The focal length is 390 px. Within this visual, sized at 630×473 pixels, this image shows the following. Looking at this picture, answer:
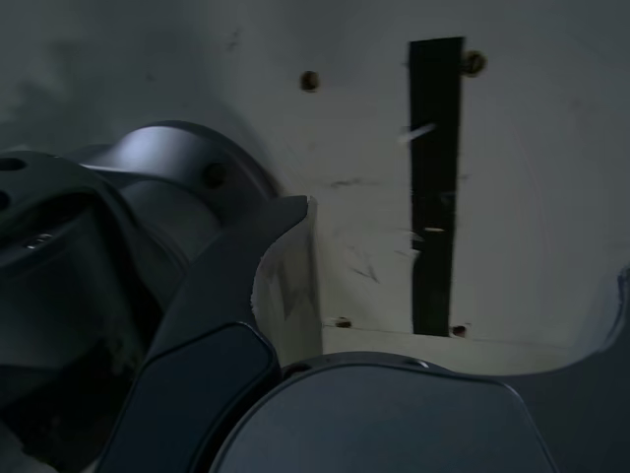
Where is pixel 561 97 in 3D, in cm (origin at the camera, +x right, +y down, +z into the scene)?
(9.4, -5.3, 14.4)

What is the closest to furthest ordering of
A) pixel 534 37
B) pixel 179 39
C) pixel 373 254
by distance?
pixel 534 37 < pixel 179 39 < pixel 373 254

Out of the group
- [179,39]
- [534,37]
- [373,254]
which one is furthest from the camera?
[373,254]

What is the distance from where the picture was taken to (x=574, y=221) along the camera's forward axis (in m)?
0.17

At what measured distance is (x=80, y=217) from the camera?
4.46 inches

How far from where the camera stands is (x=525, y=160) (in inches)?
6.24

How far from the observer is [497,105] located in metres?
0.15

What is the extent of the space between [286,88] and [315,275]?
10.1cm

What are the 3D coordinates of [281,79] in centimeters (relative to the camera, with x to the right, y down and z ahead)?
(-1.4, -6.9, 16.7)

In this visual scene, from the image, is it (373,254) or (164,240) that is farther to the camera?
(373,254)

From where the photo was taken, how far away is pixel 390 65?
6.05 inches

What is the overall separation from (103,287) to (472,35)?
0.513 feet

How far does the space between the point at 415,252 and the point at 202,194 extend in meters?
0.11

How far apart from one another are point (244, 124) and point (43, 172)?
9.1 centimetres

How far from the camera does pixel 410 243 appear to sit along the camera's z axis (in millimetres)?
192

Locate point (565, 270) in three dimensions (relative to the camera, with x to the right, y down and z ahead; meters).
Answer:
(0.119, 0.016, 0.179)

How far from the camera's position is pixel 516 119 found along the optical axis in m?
0.15

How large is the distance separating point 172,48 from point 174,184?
62 mm

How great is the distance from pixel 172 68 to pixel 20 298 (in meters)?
0.12

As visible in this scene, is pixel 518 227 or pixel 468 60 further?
pixel 518 227

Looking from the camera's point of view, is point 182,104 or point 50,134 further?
point 50,134

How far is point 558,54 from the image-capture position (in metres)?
0.14

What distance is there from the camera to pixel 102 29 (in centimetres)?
17.7
